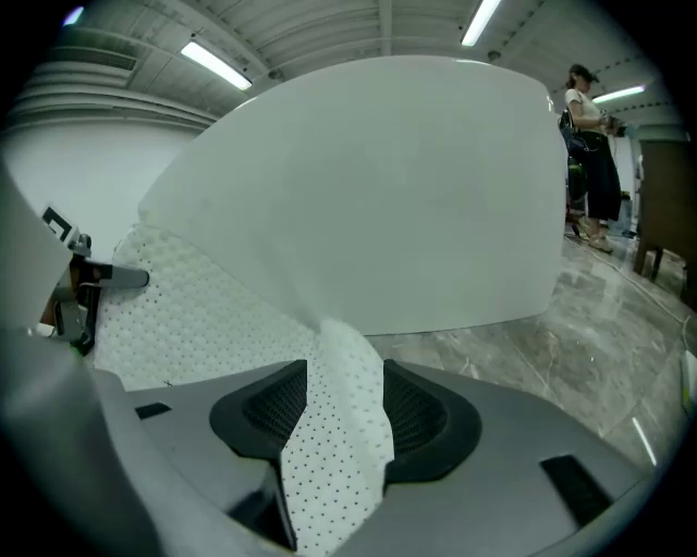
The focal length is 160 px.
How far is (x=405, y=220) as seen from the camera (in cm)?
25.1

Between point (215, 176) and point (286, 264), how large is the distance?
26.4cm

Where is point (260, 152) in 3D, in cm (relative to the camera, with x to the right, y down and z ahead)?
(-15.8, -23.7, 23.9)

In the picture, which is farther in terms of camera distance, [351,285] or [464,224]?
[351,285]

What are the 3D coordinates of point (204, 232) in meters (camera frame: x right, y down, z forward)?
(-0.360, -0.123, 0.333)

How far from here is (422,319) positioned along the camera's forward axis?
1.057ft

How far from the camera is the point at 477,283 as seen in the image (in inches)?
10.59

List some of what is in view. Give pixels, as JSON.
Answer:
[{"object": "mat", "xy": [339, 436]}]

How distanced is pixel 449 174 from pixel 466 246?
124mm

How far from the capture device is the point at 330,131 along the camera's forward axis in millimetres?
211

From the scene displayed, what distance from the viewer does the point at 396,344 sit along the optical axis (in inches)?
13.22

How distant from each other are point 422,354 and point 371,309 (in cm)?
14.0

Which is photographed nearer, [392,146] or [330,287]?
[392,146]

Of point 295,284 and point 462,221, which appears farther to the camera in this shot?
point 295,284

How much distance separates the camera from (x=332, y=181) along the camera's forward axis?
24.6cm

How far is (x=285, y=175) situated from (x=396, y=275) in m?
0.27

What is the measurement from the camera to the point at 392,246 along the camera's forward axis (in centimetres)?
27.4

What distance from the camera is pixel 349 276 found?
0.31 m
